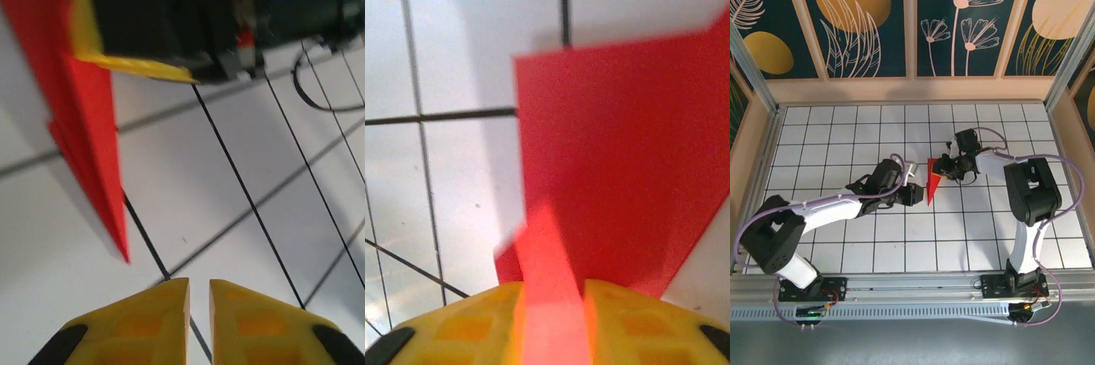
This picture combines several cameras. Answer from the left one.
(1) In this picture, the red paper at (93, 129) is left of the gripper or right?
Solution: left
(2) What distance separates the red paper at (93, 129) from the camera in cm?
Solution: approx. 17.3 cm
